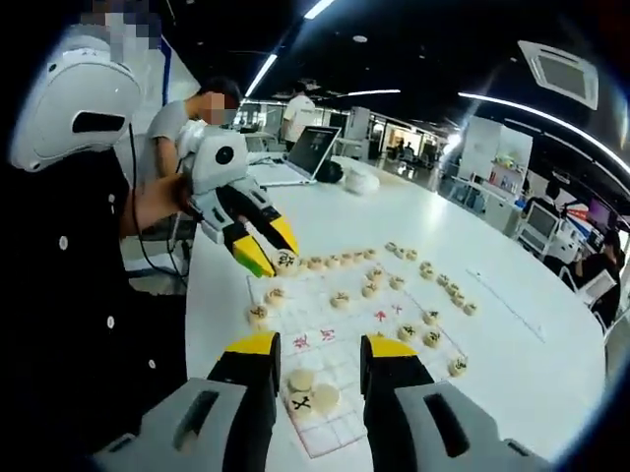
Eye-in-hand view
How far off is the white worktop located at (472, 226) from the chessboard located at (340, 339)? 79.3 cm.
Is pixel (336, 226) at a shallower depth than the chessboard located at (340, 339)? No.
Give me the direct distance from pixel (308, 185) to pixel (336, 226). 35.7 cm.
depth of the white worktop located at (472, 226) 70.7 cm.
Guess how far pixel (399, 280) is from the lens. 34.7 cm.
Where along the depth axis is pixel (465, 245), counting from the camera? 53.6 cm.
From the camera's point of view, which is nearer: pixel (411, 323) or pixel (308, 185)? Pixel (411, 323).
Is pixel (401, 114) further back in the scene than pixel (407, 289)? Yes.
